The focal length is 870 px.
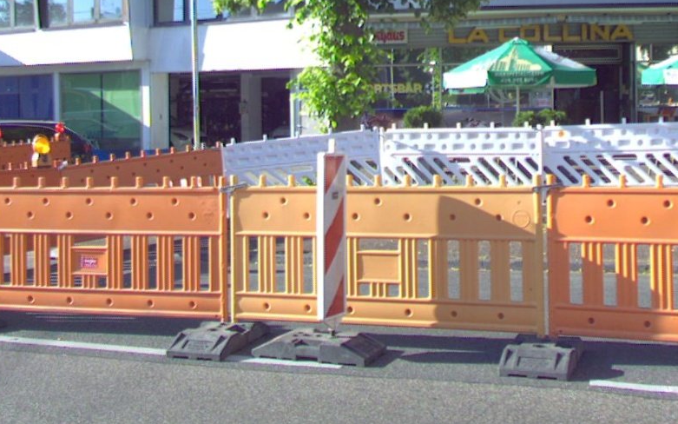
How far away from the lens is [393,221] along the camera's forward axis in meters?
5.76

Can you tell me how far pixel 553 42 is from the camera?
69.7 ft

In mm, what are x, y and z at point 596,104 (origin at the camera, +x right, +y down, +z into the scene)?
(7435, -3031, 24808)

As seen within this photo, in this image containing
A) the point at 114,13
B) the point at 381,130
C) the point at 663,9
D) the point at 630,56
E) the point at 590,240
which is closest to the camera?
the point at 590,240

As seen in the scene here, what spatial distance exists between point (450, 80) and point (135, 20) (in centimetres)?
1107

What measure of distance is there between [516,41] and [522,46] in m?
0.27

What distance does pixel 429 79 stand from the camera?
21.8m

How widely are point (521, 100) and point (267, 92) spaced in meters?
15.8

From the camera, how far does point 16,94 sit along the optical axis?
28089mm

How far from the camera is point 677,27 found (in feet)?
69.1

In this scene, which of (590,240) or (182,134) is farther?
(182,134)

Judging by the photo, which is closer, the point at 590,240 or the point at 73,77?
the point at 590,240

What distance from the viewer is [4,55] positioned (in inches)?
1063

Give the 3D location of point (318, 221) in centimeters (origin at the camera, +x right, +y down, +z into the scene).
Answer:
(-14, 6, 591)

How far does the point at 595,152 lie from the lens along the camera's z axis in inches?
424

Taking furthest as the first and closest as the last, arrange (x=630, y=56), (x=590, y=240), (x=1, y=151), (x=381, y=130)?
(x=630, y=56), (x=1, y=151), (x=381, y=130), (x=590, y=240)

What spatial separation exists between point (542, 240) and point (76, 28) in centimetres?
2280

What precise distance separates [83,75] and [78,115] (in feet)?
4.21

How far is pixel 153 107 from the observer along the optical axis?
25377 millimetres

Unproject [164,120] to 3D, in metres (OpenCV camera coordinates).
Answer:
(-5.21, -2.68, 25.81)

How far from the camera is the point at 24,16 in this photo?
30.2 metres

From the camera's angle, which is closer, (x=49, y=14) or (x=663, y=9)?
(x=663, y=9)

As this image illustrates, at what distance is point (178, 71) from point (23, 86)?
647 cm
